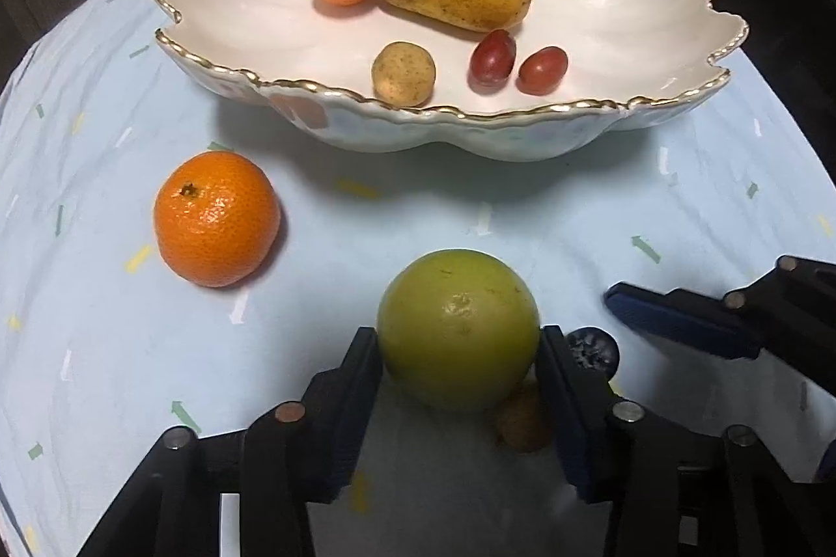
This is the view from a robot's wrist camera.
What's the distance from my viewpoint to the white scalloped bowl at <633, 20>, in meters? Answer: It's about 0.192 m away.
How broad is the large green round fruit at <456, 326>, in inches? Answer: About 1.7 in across.
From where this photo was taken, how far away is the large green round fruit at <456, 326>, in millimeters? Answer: The camera is 95 mm from the large green round fruit at <456, 326>.
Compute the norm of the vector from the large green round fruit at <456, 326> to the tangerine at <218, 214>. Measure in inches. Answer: approx 3.2 in
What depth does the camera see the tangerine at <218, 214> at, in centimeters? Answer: Its depth is about 10.9 cm.
